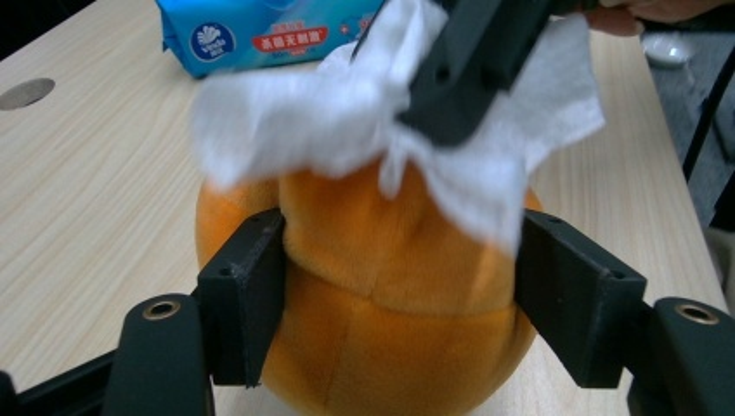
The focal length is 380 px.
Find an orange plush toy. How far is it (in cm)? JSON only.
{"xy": [404, 335], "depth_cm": 7.7}
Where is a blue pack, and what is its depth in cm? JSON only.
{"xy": [222, 33], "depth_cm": 29.2}
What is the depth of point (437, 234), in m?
0.075
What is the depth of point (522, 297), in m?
0.088
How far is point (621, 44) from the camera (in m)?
0.295
